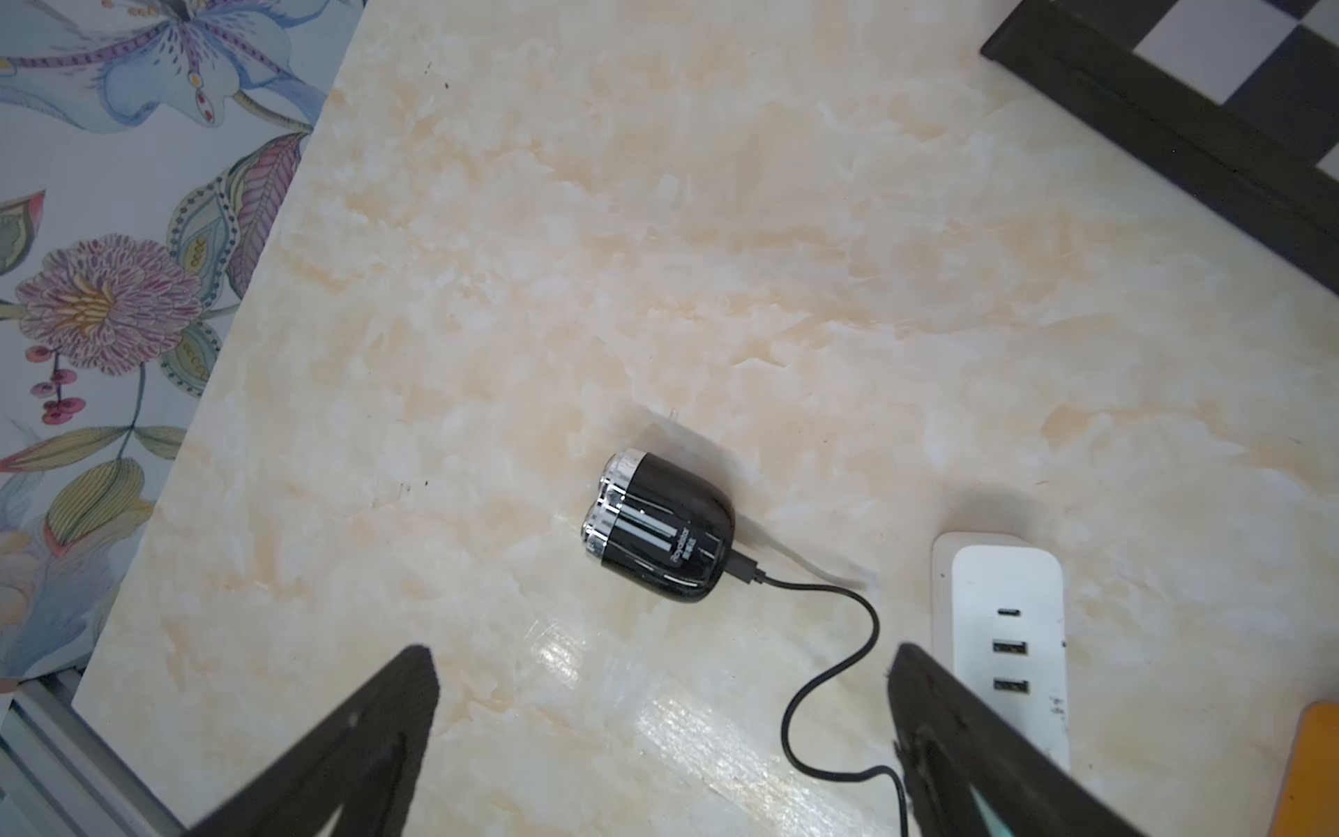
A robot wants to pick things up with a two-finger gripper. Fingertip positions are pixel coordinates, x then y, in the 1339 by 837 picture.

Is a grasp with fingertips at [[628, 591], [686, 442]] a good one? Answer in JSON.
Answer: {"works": true}

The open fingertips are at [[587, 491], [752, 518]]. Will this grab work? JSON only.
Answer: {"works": true}

